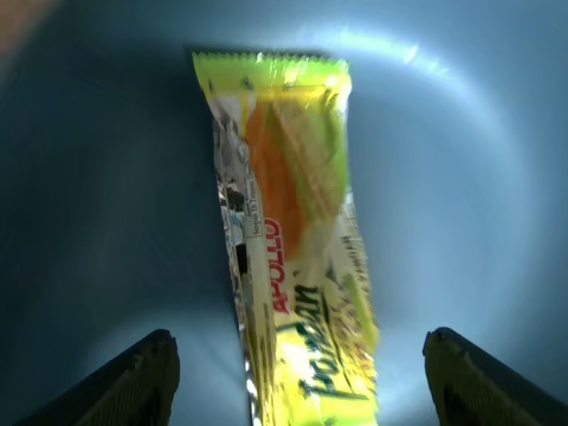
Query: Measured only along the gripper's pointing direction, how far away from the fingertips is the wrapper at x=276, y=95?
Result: ~52 mm
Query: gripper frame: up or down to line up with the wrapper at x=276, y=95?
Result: up
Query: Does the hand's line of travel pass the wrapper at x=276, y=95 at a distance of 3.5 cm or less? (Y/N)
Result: N
